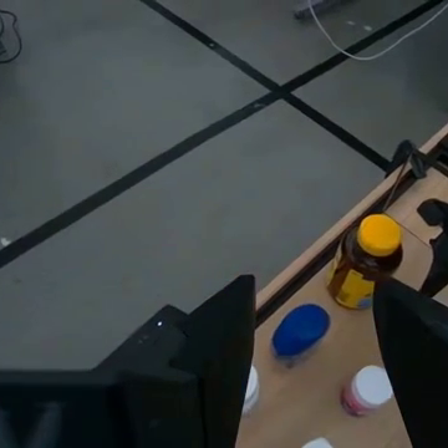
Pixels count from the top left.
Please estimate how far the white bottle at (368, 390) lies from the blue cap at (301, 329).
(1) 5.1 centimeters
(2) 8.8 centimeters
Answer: 2
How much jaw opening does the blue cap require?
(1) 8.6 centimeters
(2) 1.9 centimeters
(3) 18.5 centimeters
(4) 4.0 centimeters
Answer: 4
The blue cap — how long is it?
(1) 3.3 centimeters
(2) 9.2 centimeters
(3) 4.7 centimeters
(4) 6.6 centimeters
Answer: 4
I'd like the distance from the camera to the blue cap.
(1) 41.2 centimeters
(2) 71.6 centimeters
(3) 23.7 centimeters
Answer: 1
